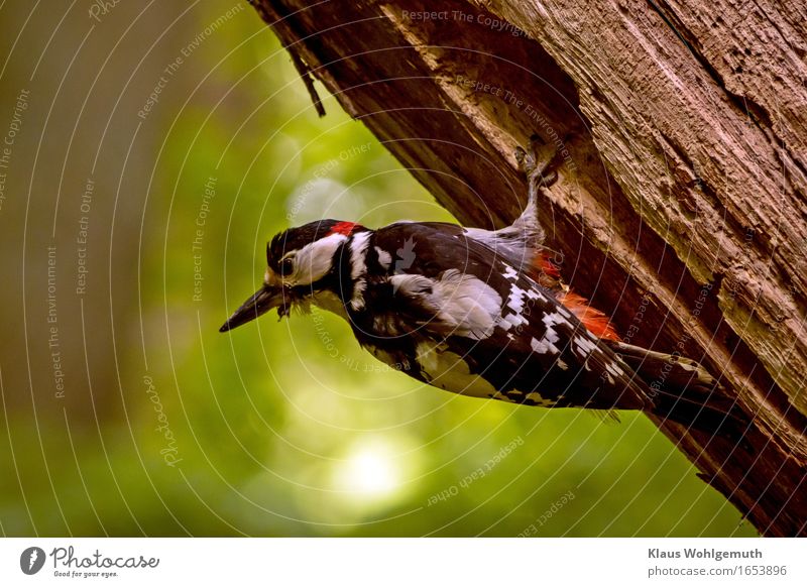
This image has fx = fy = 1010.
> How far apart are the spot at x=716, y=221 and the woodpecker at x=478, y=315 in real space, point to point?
98 mm
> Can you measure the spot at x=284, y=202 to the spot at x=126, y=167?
101 mm
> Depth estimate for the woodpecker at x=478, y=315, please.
401 mm
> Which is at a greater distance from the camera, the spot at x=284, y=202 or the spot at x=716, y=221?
the spot at x=284, y=202
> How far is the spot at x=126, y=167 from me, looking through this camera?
498 mm
